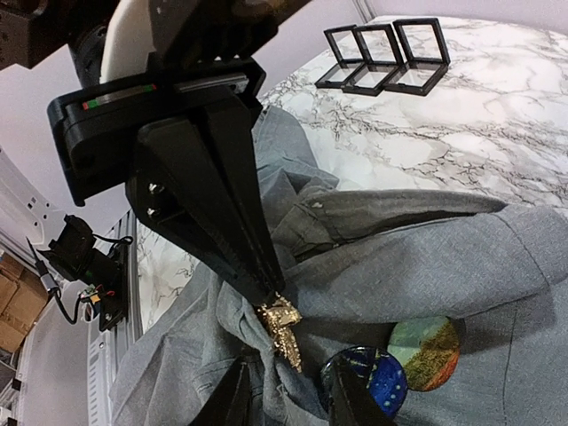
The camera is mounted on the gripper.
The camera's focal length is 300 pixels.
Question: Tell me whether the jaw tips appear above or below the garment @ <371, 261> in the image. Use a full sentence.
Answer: In the image, the jaw tips are below the garment @ <371, 261>.

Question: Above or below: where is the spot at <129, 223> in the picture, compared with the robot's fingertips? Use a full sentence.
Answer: In the picture, the spot at <129, 223> is above the robot's fingertips.

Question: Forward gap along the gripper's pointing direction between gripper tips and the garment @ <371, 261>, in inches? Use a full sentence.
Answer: In the gripper's forward direction, the gap from the tips to the garment @ <371, 261> measures 1.8in.

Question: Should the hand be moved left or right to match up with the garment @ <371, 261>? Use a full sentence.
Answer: From the hand's current position, the garment @ <371, 261> is to the right.

